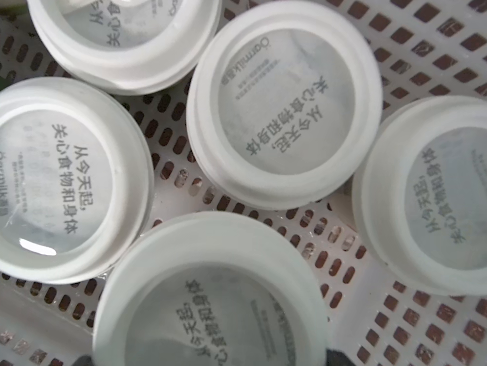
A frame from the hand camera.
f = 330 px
(1) If the yogurt cup located at (461, 195) were pushed directly toward the centre of the photo, which way would it move in the image, left or right?
Solution: left
(2) As the camera sees it, on which side, left or right, is the white lid located at (285, 87) free to be touched without a sideways swipe also catching the yogurt cup located at (461, 195)?
Solution: left
(3) After mirroring the image left-to-right, which would appear higher, the white lid located at (285, 87) or the yogurt cup located at (461, 195)?
Solution: the white lid
(4) In a Cartesian frame with y pointing up over the image, would subtracting the y of the yogurt cup located at (461, 195) from the y of the white lid located at (285, 87) give a positive or negative number?
Solution: positive
